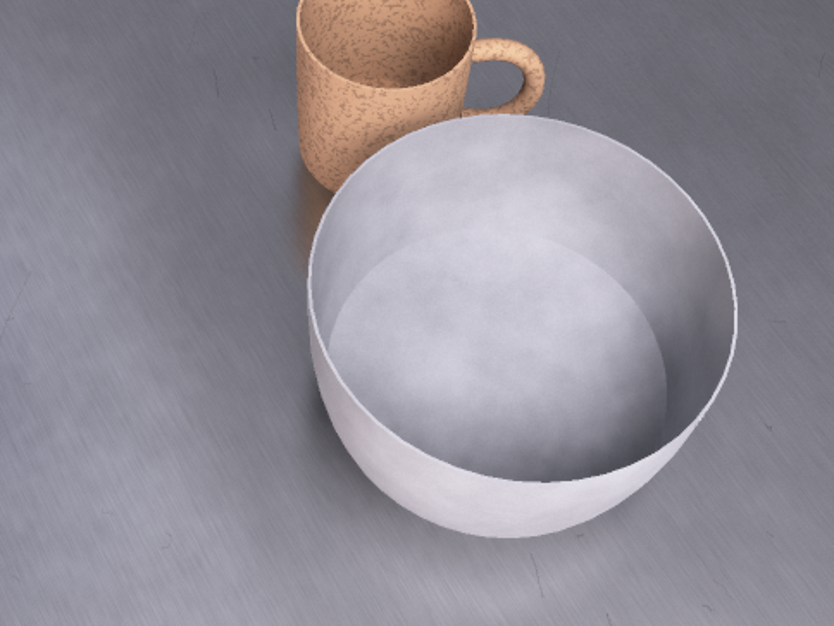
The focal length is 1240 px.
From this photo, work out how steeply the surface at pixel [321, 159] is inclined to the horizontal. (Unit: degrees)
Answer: 88 deg.
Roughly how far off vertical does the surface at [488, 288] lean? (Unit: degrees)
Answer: 90 deg.
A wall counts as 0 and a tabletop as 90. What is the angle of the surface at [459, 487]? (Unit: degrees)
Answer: 1 deg.
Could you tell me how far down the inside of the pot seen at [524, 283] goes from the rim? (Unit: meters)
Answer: 0.07 m.
